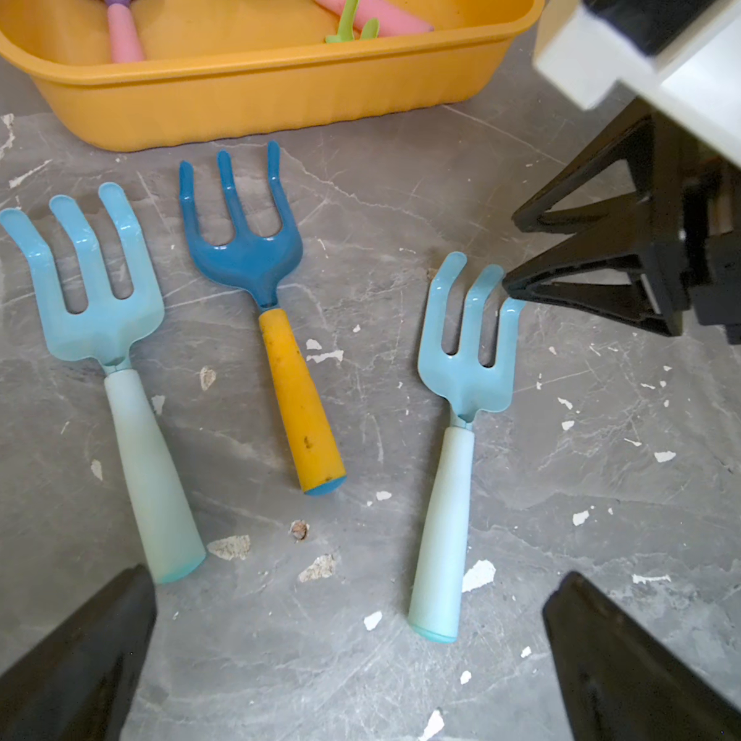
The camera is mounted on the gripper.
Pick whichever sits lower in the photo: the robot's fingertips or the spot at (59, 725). The spot at (59, 725)
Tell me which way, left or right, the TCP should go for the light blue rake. Right
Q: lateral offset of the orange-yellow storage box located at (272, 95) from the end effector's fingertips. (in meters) Left: 0.045 meters
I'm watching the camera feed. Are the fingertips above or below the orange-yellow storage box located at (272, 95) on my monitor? Below
